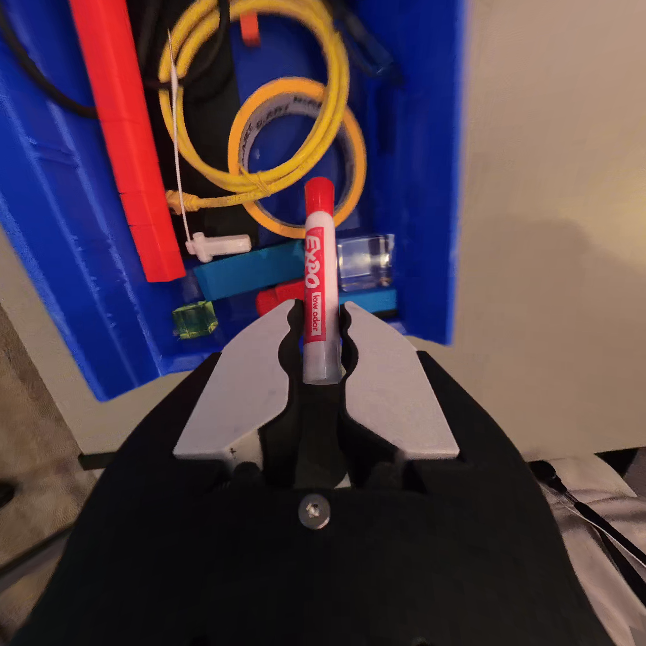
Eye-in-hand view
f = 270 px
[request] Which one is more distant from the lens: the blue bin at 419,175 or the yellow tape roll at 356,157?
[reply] yellow tape roll
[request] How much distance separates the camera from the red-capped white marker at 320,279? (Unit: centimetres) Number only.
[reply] 13.6
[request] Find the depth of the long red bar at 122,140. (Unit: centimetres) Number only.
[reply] 16.6
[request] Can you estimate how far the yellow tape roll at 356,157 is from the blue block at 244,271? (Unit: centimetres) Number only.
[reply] 11.8
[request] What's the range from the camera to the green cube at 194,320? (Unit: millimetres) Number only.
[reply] 227
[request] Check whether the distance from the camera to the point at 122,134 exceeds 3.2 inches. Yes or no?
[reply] Yes.
